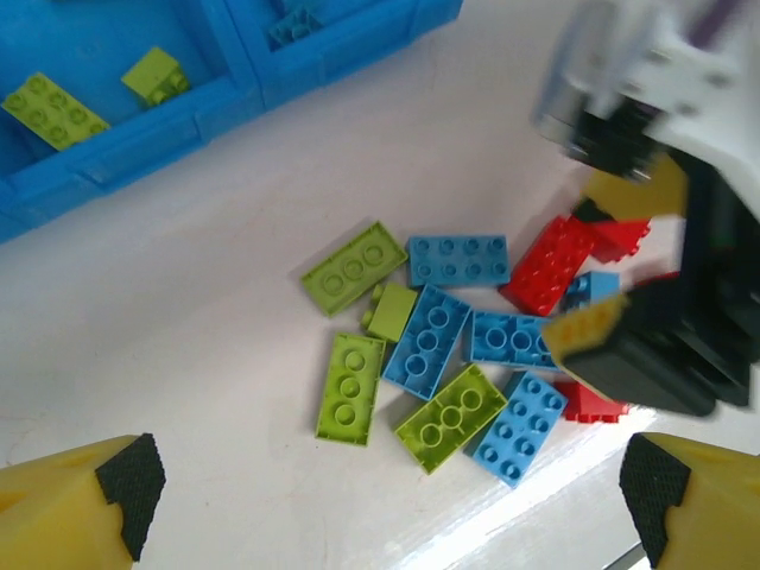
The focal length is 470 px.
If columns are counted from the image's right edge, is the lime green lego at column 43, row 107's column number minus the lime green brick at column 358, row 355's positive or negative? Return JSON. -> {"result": "positive"}
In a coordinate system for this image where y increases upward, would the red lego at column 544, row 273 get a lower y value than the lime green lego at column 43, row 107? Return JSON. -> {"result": "yes"}
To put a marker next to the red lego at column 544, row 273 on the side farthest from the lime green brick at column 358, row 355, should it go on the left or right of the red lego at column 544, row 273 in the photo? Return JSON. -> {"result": "right"}
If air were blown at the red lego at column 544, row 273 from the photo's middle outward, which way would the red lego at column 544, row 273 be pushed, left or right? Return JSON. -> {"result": "right"}
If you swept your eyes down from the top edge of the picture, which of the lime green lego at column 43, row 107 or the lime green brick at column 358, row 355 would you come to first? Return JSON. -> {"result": "the lime green lego"}
